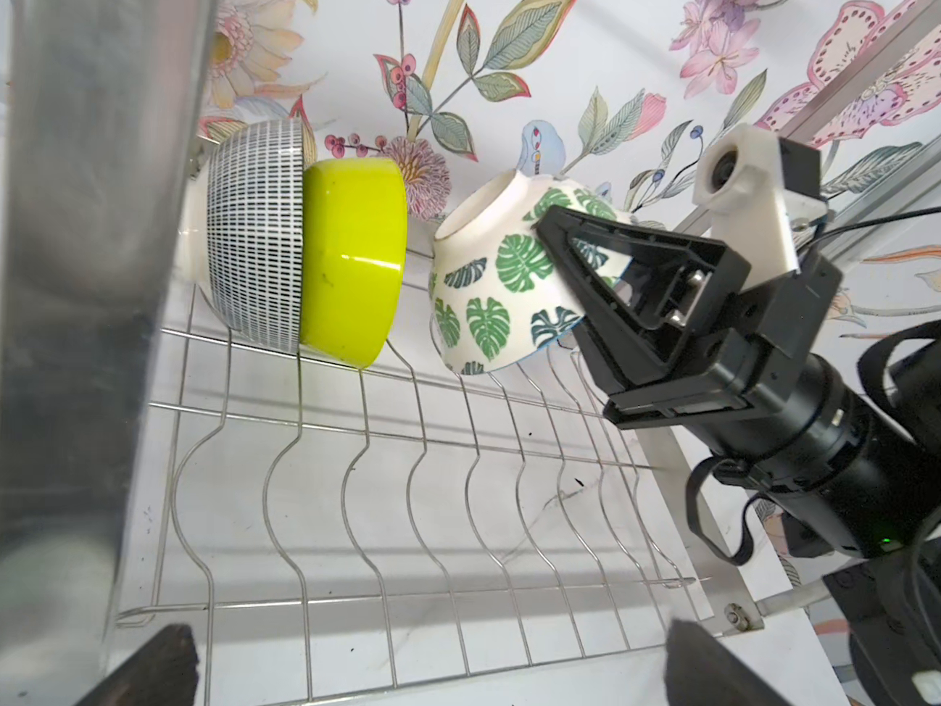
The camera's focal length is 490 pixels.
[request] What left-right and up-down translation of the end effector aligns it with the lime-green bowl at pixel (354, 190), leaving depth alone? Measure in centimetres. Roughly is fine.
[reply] Left by 3 centimeters / up by 6 centimeters
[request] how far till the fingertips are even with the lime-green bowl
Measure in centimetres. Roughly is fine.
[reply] 19 centimeters
